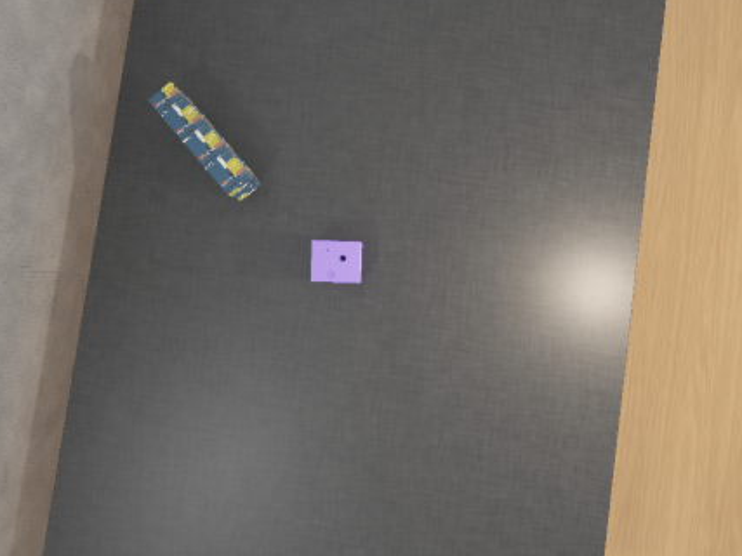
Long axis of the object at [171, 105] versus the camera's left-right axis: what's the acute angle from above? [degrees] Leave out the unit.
49
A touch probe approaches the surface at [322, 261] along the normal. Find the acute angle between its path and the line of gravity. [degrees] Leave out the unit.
1
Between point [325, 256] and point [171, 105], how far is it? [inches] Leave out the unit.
14.1
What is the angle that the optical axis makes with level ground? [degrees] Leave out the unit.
89
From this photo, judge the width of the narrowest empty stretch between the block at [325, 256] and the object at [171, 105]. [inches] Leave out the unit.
5.7
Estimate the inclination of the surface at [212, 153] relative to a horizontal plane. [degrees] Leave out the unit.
1
